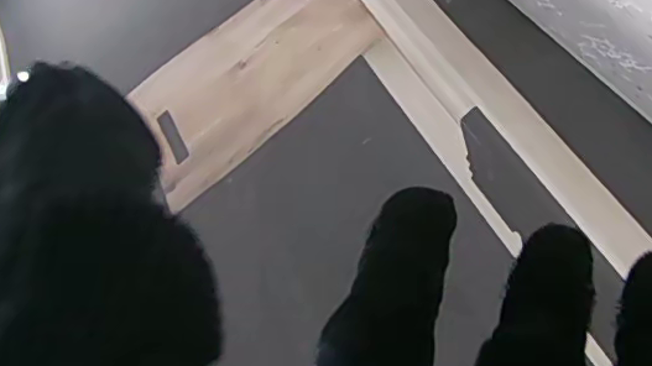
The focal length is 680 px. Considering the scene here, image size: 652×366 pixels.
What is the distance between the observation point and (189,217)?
0.766 m

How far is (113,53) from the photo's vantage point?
94.7 centimetres

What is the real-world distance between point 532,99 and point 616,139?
8.9 centimetres

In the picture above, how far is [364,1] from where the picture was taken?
761 mm

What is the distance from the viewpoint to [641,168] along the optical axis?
0.527 metres

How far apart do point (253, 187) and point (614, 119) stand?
37.7 centimetres

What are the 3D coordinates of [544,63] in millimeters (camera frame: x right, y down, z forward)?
(207, -112, 608)

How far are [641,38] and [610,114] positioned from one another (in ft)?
0.482

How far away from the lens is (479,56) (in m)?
0.653

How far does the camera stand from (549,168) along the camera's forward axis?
0.571 m

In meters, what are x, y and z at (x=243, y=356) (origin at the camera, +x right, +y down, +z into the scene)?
(-0.074, 0.162, 0.664)

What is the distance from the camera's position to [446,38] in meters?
0.681

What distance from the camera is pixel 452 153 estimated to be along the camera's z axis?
2.070ft

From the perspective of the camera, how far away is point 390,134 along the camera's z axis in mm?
677

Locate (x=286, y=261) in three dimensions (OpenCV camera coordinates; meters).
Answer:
(-0.035, 0.076, 0.681)

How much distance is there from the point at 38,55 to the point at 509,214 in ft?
2.445
